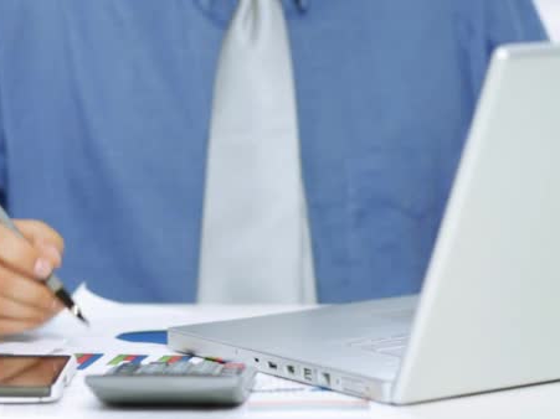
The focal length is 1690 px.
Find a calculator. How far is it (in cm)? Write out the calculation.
Pixel: (174, 383)
Edge pixels: (86, 383), (253, 381)
Apparent size = √((253 − 86)² + (383 − 381)²) = 167 px
Actual size ≈ 10.3 cm
Depth = focal length × actual size / apparent size = 1690 × 10.3 / 167 = 104.2 cm
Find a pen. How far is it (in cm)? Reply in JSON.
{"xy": [10, 224], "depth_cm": 128.6}
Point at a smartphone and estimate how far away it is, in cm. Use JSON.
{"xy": [19, 378], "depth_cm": 107.5}
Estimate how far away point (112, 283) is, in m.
1.710
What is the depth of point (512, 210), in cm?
97.8
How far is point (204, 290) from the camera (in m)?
1.680
